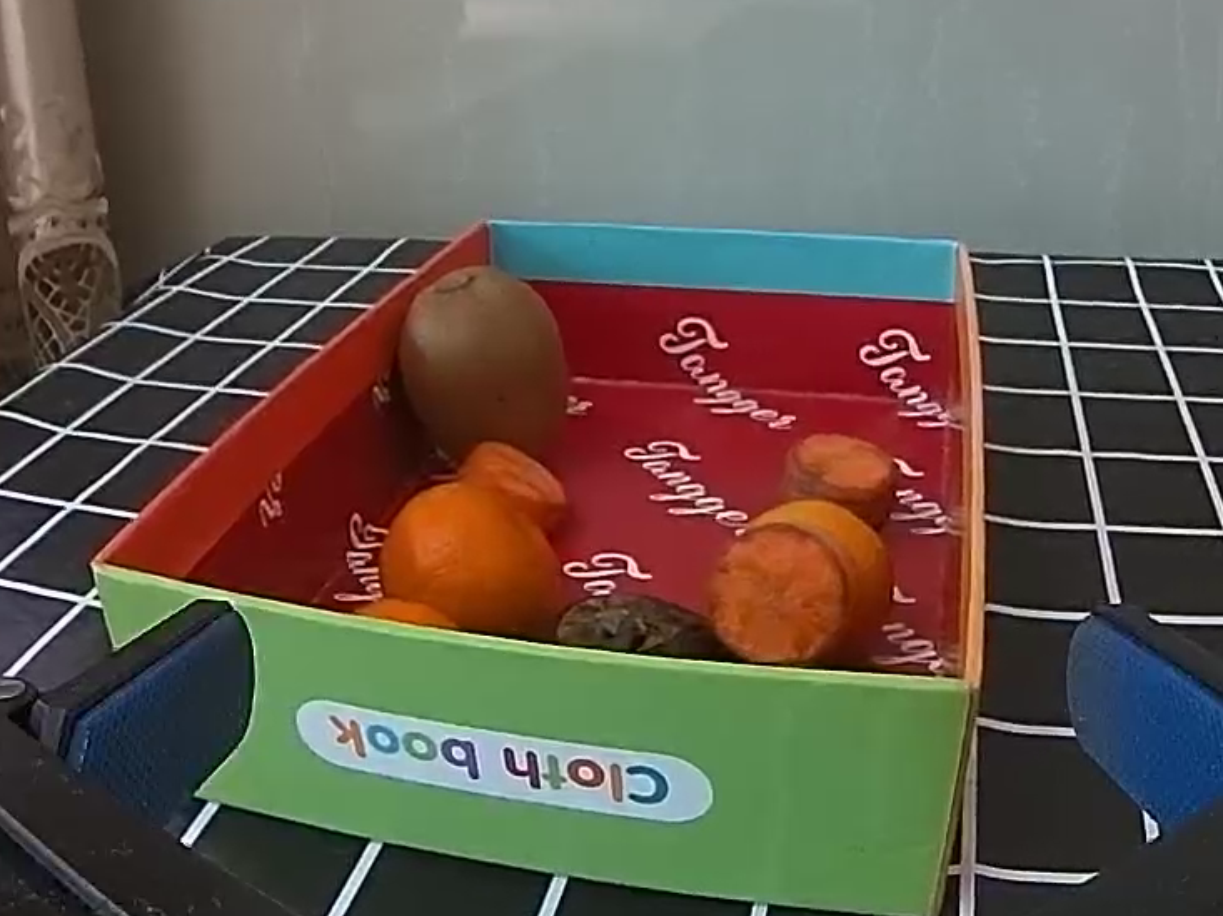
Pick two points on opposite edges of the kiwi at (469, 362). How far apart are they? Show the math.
Actual span ≈ 4.7 cm
Edge pixels: (397, 365), (562, 359)
Span in the image = √((562 − 397)² + (365 − 359)²) = 165 px
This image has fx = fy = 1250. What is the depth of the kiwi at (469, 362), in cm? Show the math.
Depth = focal length × actual span ÷ span in the image = 1250 × 4.7 ÷ 165 = 35.6 cm
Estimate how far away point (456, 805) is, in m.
0.217
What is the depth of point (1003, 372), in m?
0.445
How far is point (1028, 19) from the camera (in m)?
0.567
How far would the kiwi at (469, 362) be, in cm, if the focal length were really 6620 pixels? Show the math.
Depth = focal length × actual span ÷ span in the image = 6620 × 4.7 ÷ 165 = 188.6 cm
